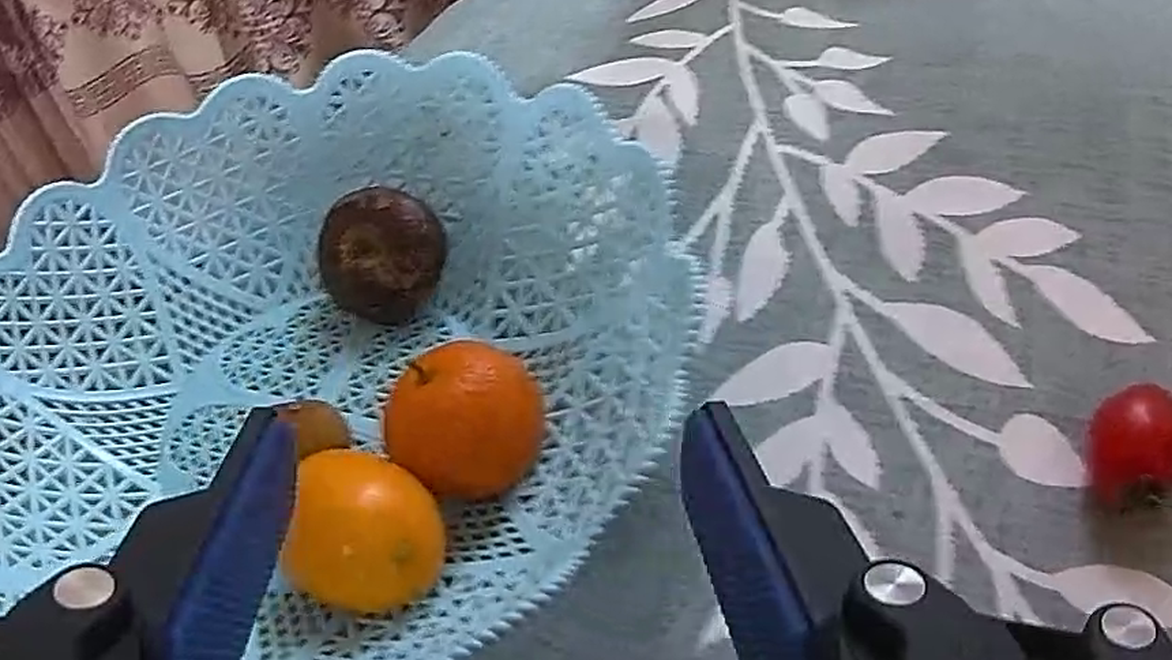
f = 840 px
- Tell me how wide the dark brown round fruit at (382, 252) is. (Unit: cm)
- approx. 4.1 cm
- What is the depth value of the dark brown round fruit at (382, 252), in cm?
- approx. 24.8 cm
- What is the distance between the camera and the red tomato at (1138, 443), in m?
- approx. 0.140 m
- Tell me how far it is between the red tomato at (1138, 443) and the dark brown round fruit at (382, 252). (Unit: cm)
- approx. 21.0 cm
